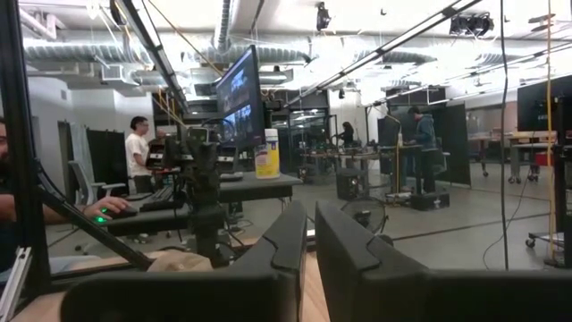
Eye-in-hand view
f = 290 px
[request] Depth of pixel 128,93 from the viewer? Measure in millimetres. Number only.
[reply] 5134
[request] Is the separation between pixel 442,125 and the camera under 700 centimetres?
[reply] Yes.
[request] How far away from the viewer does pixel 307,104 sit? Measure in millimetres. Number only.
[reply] 5673
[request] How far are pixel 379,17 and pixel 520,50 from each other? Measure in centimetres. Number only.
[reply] 280.7
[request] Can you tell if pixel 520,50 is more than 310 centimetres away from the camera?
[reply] Yes.
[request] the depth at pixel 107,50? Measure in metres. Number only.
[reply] 4.216
